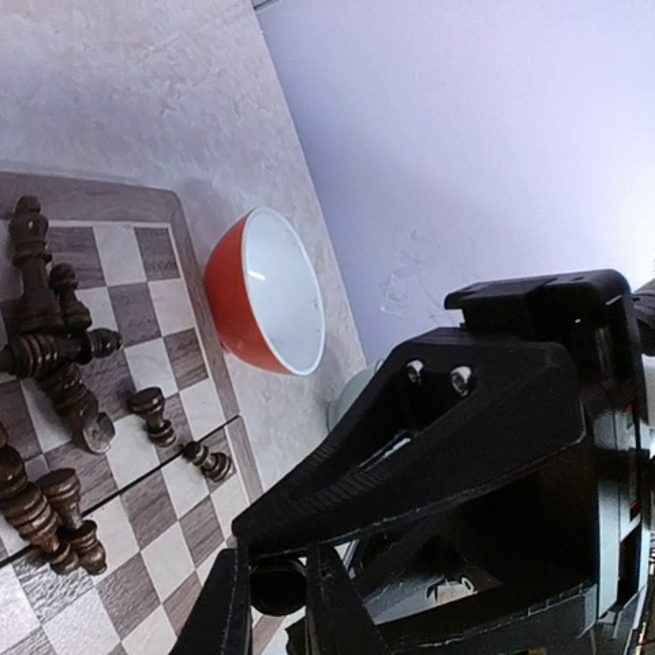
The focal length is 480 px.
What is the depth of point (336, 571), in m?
0.08
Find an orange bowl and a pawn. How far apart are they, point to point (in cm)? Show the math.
Orange bowl: pixel (283, 319), depth ~ 36.6 cm
Pawn: pixel (216, 464), depth ~ 24.2 cm
Difference across the image ~ 8.5 cm
Depth difference = 36.6 - 24.2 = 12.4 cm
Distance = sqrt(difference across the image**2 + depth difference**2) = sqrt(8.5**2 + 12.4**2) = 15.0 cm
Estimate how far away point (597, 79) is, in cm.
50.0
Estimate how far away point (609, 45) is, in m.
0.48
